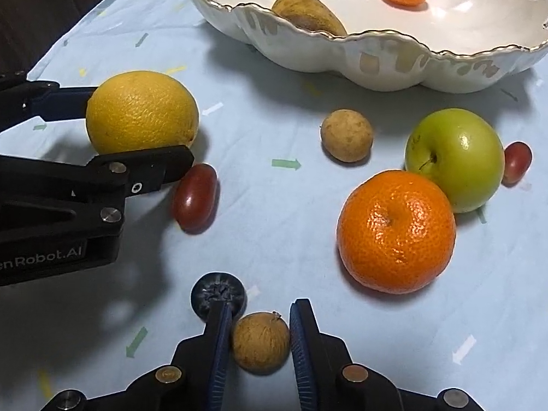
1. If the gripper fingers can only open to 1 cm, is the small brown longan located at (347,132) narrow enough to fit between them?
No
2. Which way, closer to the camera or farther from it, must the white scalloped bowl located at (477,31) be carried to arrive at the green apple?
Closer
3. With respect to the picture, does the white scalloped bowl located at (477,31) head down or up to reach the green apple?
Down
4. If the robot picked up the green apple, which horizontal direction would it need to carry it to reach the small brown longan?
Left
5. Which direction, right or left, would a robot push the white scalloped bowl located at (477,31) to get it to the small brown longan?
Left
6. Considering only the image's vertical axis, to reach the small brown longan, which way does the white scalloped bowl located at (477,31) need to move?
Down
